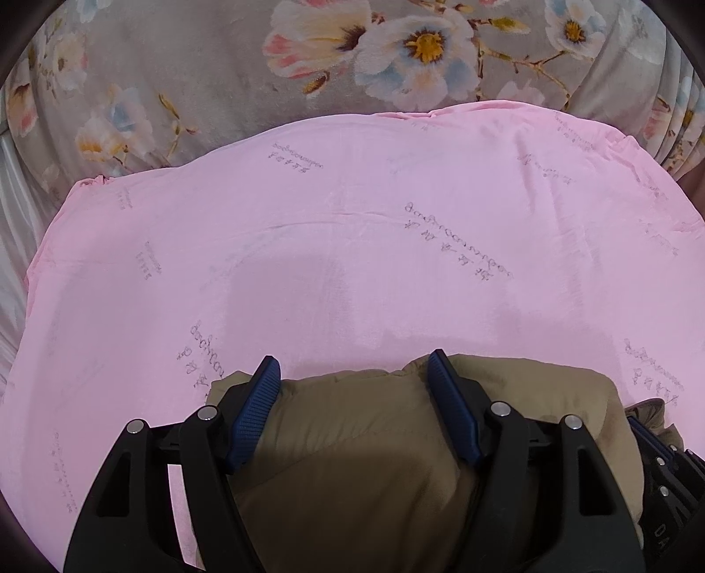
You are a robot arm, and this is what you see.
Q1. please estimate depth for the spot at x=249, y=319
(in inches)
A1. About 7.7 in from the camera.

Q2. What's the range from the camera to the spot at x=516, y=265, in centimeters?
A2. Roughly 18.7 cm.

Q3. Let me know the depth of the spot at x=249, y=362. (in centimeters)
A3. 17.2 cm or so.

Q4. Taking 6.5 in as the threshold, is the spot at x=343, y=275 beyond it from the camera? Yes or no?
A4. Yes

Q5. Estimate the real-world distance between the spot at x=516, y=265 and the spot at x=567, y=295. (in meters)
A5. About 0.050 m, straight-line.

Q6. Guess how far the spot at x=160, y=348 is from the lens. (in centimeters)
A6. About 18.8 cm from the camera.

